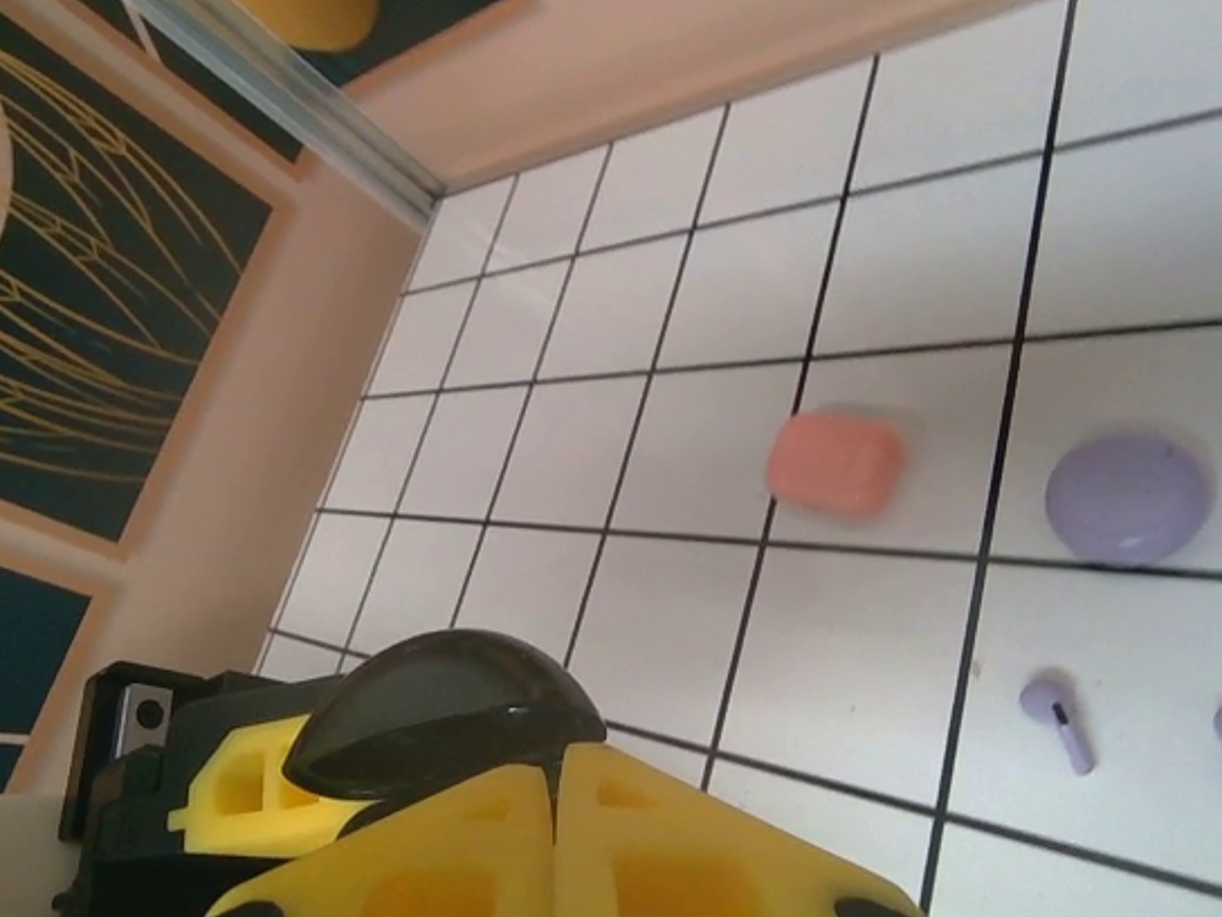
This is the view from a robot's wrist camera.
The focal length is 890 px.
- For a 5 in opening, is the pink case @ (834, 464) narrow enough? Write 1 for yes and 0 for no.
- 1
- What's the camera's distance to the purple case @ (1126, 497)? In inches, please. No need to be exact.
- 12 in
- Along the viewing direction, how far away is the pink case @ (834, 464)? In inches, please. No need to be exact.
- 15 in
